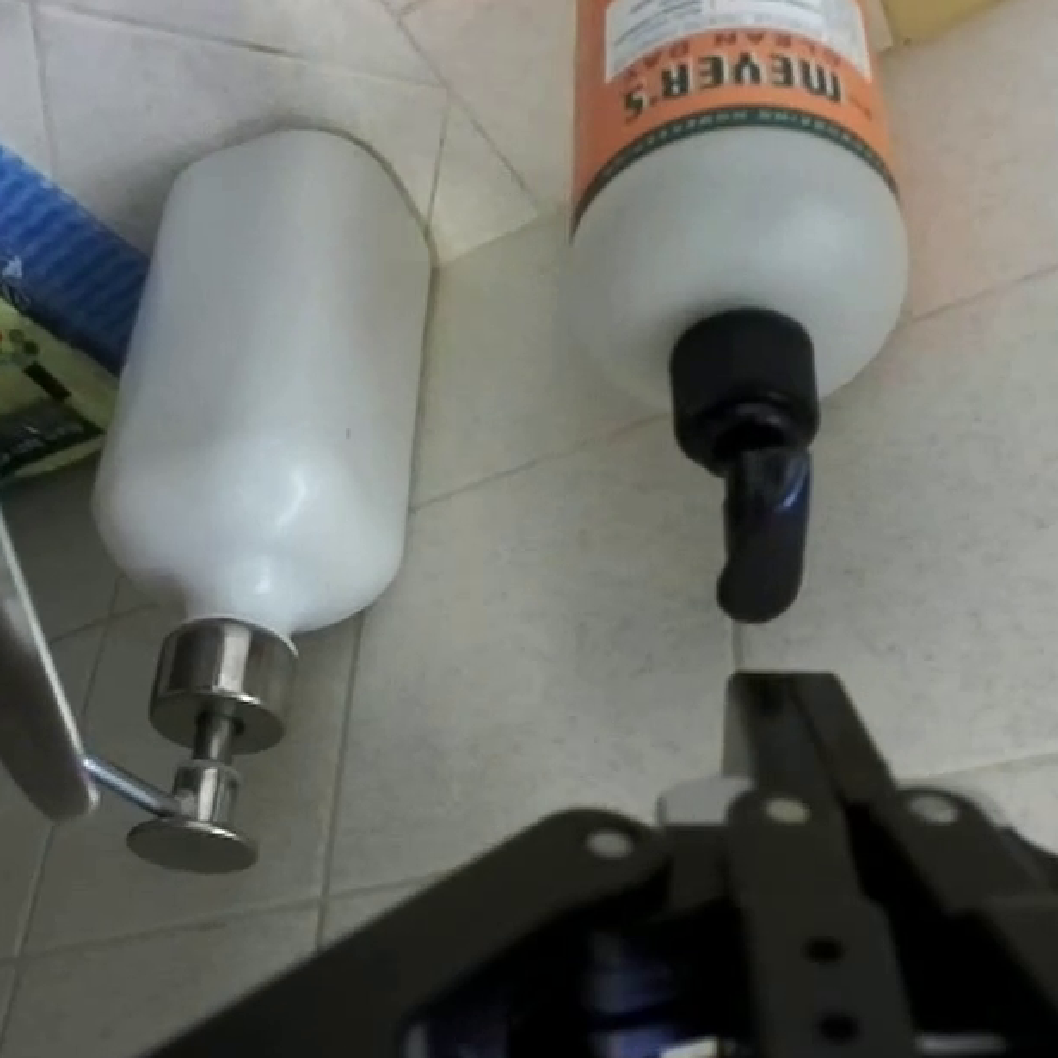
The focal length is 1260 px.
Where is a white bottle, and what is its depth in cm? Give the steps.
Position in the image: (252, 484)
Edge pixels: (98, 483), (405, 516)
Apparent size = √((405 - 98)² + (516 - 483)²) = 309 px
Real size ≈ 7.5 cm
Distance = focal length · real size / apparent size = 1260 · 7.5 / 309 = 30.6 cm
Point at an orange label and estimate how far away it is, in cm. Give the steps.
Position in the image: (695, 66)
Edge pixels: (577, 108), (872, 82)
Apparent size = √((872 - 577)² + (108 - 82)²) = 296 px
Real size ≈ 5.9 cm
Distance = focal length · real size / apparent size = 1260 · 5.9 / 296 = 25.1 cm
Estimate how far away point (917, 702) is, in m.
0.239
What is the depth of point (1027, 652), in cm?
23.1
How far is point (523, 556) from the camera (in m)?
0.315
